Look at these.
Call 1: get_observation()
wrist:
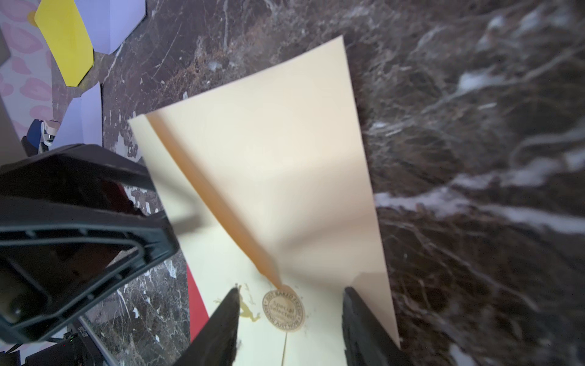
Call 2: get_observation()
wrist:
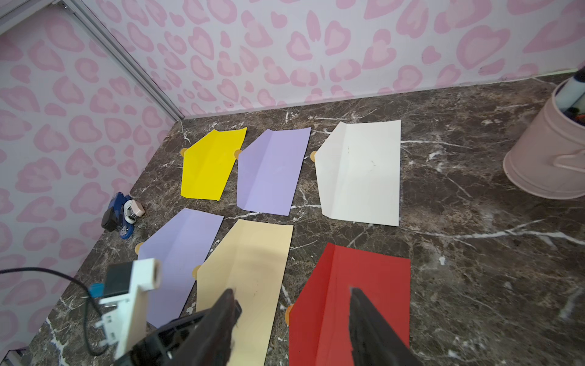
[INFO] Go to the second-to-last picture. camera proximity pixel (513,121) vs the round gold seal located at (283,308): Pixel (513,121).
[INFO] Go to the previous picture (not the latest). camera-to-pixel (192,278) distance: 0.169 metres.
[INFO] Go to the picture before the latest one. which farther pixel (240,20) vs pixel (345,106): Pixel (240,20).
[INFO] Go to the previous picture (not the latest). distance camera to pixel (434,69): 0.078 metres.
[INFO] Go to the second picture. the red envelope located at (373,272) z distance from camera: 0.310 metres.
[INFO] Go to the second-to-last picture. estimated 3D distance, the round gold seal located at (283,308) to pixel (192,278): 0.097 metres.
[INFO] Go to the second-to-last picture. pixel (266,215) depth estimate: 0.110 metres.
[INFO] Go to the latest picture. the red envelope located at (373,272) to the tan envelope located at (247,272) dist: 0.218 metres.
